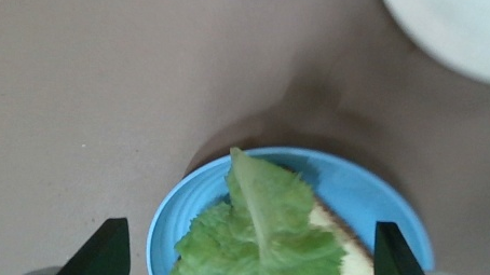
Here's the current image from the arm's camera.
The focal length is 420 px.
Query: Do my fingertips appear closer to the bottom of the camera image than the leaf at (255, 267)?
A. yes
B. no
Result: B. no
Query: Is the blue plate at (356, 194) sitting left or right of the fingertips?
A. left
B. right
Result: B. right
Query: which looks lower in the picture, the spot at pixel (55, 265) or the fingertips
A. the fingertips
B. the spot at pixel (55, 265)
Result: B. the spot at pixel (55, 265)
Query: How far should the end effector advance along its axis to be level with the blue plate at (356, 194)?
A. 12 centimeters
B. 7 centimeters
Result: A. 12 centimeters
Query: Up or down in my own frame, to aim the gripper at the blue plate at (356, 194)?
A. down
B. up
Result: A. down
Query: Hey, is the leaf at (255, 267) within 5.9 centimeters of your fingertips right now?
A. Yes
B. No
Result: B. No
